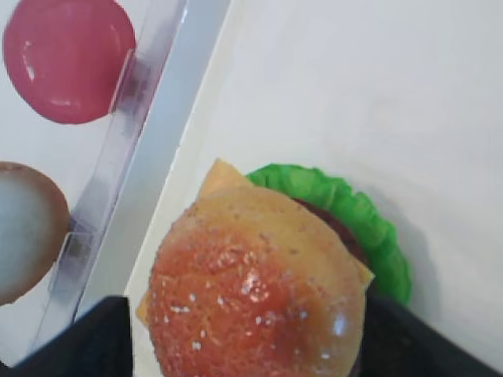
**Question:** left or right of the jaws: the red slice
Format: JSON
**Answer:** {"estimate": "left"}

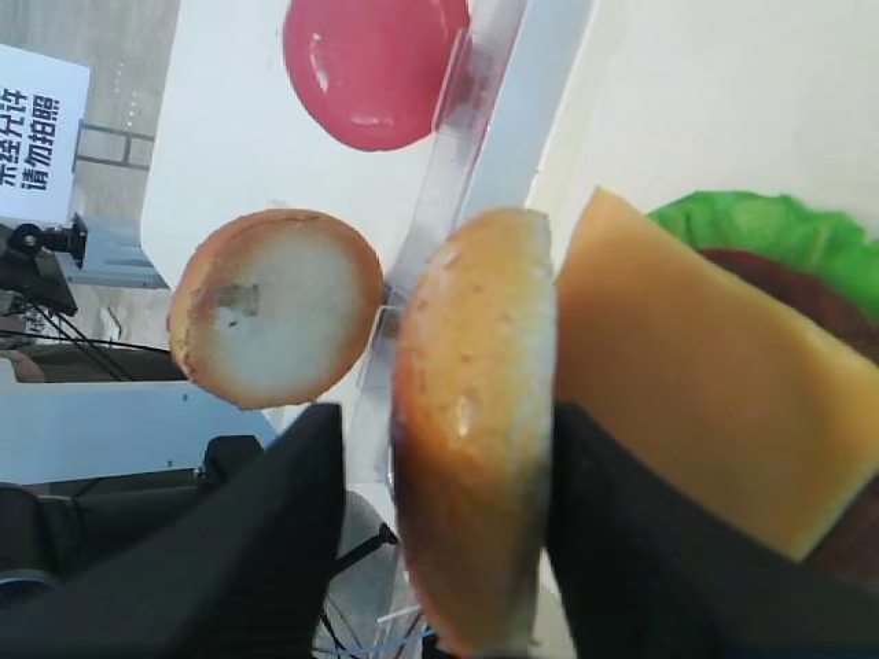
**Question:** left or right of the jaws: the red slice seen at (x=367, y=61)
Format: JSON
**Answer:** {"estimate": "left"}

